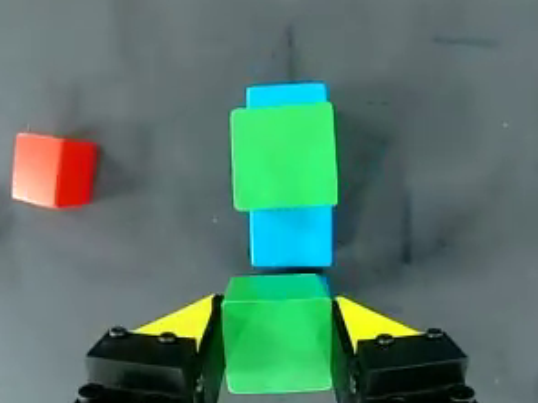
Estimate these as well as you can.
Q: Determine whether the green cube at (x=285, y=143) is wider than 1 centimeter. Write 1 for yes and 0 for no.
A: 1
Q: Along the viewing direction, how far away is the green cube at (x=285, y=143)?
A: 10.9 centimeters.
